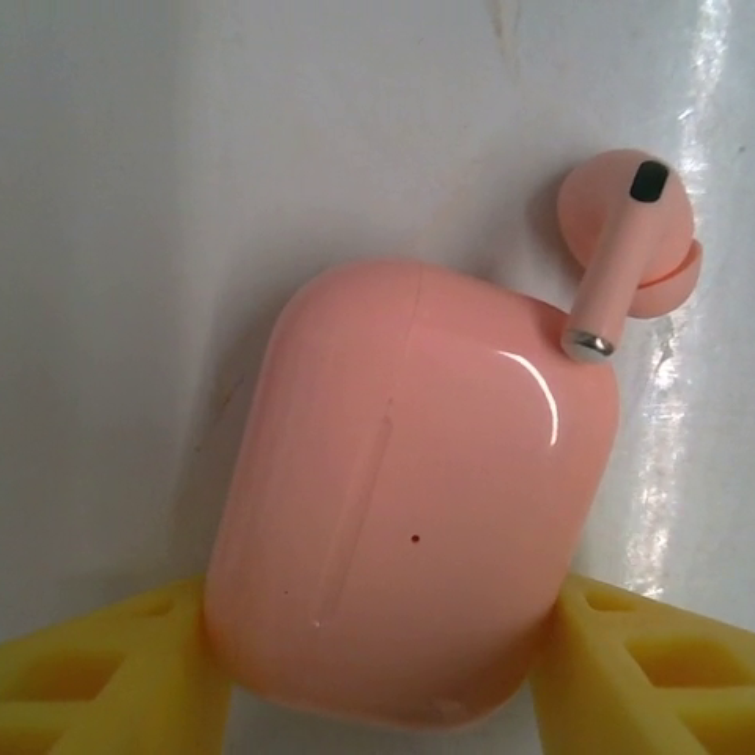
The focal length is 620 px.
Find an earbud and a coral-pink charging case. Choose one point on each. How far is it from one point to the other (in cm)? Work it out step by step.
Earbud: at (626, 219), depth ≈ 6.8 cm
Coral-pink charging case: at (423, 455), depth ≈ 6.7 cm
Difference across the image ≈ 3.4 cm
Depth difference = 6.8 - 6.7 = 0.1 cm
Straight-line distance = √(difference across the image² + depth difference²) = √(3.4² + 0.1²) = 3.4 cm
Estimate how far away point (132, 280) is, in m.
0.09
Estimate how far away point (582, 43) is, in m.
0.08
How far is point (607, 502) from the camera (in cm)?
9.3
